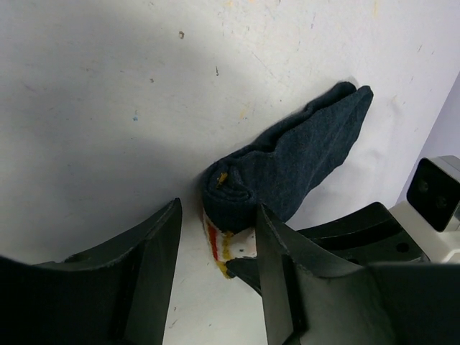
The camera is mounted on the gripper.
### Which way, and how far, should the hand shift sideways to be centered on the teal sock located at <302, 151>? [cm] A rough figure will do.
6 cm to the right

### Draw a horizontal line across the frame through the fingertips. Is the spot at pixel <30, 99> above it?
yes

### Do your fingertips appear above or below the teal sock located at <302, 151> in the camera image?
below

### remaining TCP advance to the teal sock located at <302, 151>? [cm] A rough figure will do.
approx. 6 cm

